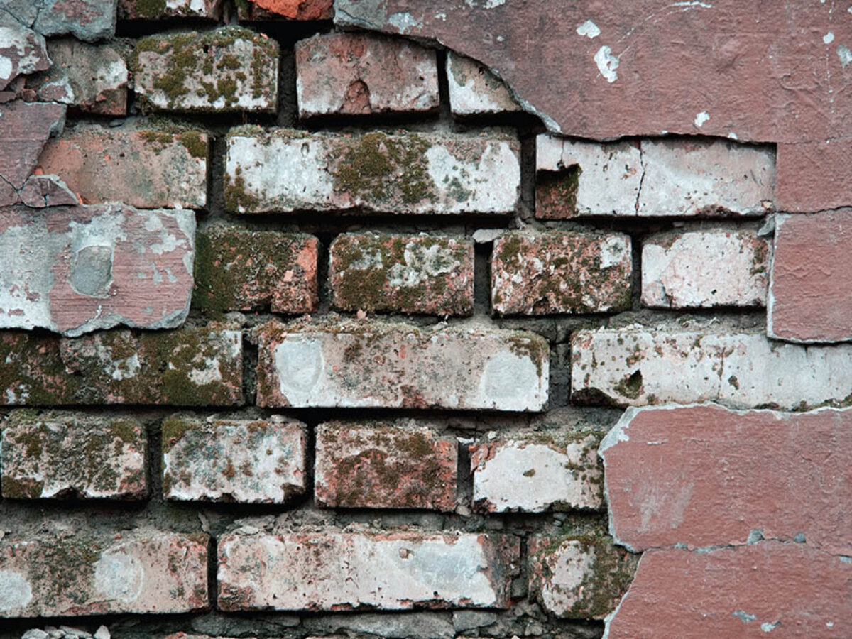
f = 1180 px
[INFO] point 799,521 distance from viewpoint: 969 mm
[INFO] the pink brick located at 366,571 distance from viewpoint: 989 mm
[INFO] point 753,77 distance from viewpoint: 986 mm
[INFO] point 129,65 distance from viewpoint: 1021 mm
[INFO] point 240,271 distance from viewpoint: 1013 mm
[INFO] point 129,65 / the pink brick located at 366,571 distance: 477 mm
